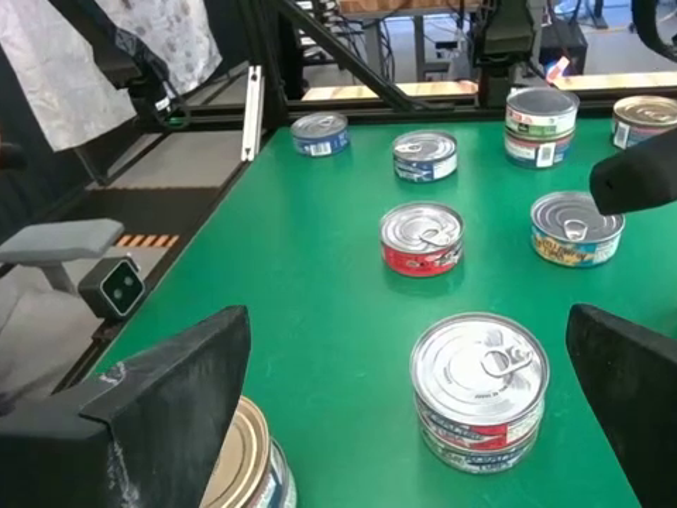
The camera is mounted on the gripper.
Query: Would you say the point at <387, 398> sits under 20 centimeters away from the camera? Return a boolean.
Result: false
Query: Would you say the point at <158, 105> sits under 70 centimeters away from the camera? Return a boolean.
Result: false
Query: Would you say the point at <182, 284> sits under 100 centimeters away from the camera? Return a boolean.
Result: true
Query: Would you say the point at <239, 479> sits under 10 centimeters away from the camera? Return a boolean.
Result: false
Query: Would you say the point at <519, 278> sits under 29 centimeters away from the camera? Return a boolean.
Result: false
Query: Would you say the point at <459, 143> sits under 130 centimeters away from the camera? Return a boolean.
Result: true
